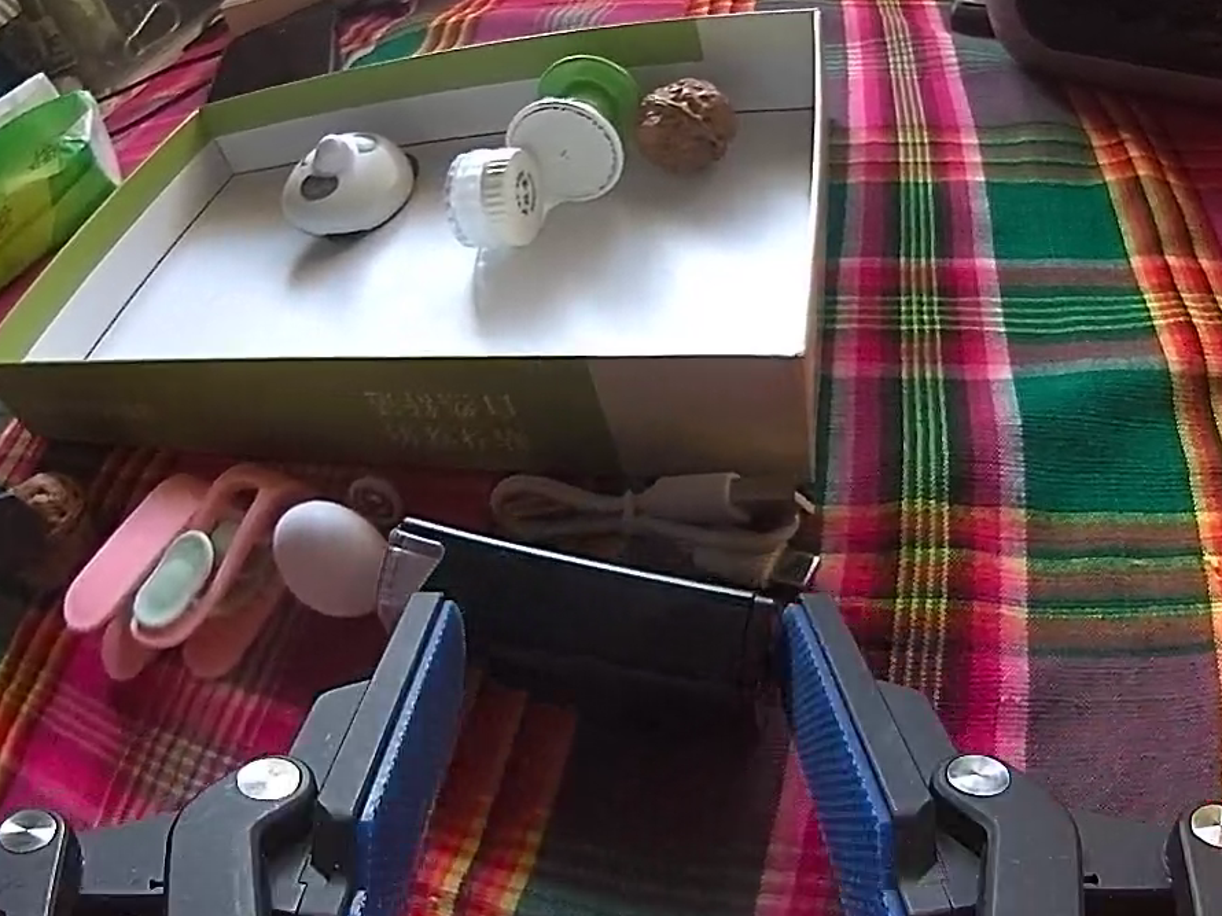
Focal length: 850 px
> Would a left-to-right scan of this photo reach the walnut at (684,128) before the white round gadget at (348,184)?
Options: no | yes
no
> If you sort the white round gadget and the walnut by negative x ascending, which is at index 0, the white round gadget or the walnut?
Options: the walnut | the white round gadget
the walnut
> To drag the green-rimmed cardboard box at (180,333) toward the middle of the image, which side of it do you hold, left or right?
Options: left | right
right
